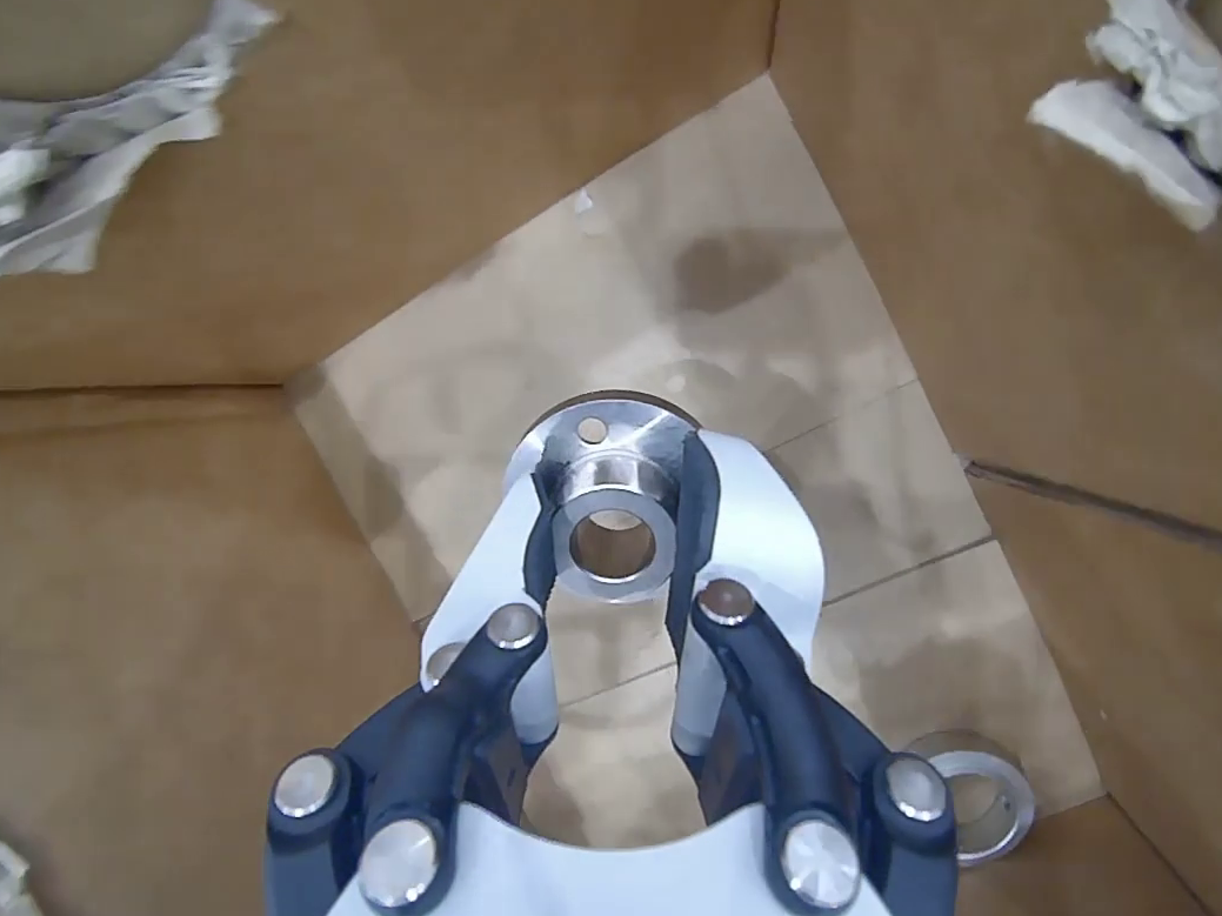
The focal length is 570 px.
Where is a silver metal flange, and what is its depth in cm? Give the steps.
Pixel: (608, 452)
Endpoints: (577, 594), (612, 392)
Apparent size = sqrt((612 - 577)**2 + (594 - 392)**2) = 205 px
Physical size ~ 4.6 cm
Depth = focal length * physical size / apparent size = 570 * 4.6 / 205 = 12.8 cm
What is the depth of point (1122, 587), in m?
0.129
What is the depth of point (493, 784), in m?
0.073
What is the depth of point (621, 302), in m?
0.211
